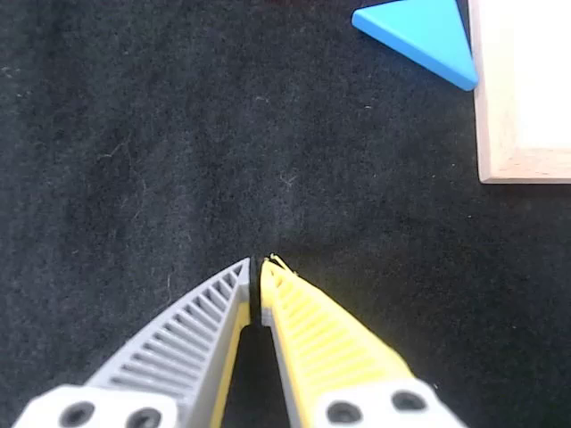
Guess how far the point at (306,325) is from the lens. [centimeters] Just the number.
9.8
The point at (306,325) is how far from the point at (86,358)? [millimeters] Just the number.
73
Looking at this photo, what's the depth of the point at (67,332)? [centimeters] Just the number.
12.9
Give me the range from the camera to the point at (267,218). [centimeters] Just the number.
13.5
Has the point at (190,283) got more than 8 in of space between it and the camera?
nope
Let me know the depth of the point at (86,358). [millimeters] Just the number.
125
